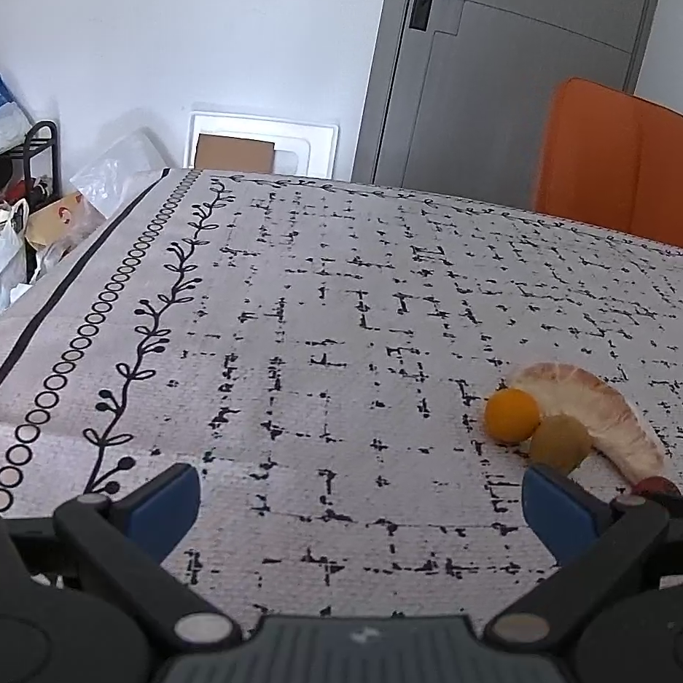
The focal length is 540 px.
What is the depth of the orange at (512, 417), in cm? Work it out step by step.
Physical size ≈ 2.4 cm
Endpoints: (512, 388), (512, 444)
Apparent size = 444 − 388 = 56 px
Distance from the camera = focal length × physical size ÷ apparent size = 540 × 2.4 ÷ 56 = 23.1 cm
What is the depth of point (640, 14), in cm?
140.5
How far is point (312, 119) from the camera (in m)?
1.577
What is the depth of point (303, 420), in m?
0.220
